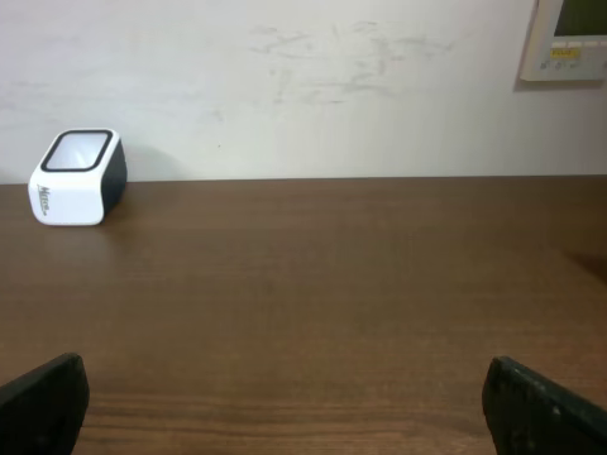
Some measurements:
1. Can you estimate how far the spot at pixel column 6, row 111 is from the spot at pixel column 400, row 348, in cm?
61.6 cm.
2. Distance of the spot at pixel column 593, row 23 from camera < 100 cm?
Yes.
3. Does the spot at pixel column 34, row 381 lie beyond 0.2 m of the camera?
No.
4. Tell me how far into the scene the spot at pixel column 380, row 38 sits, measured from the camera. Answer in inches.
21.6 in.
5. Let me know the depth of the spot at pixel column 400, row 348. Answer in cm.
33.4 cm.
